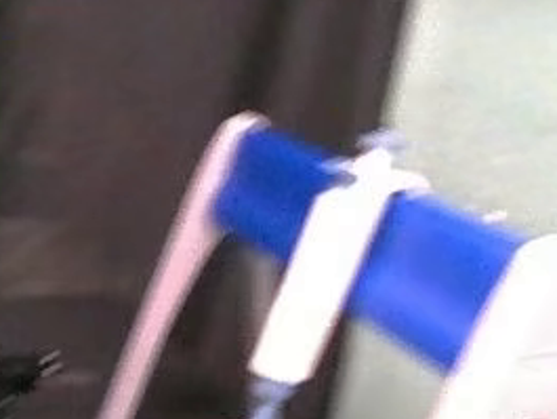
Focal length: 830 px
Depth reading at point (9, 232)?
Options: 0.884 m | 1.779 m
0.884 m
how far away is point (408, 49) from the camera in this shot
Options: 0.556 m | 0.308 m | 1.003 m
1.003 m
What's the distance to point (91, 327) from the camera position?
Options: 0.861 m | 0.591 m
0.861 m
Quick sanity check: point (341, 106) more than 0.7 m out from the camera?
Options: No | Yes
Yes
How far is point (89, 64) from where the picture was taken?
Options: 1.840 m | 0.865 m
0.865 m
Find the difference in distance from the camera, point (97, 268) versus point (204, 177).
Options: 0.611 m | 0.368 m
0.368 m
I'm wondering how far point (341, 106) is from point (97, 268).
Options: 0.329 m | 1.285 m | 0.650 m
0.329 m
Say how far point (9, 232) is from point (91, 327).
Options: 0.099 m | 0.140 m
0.140 m
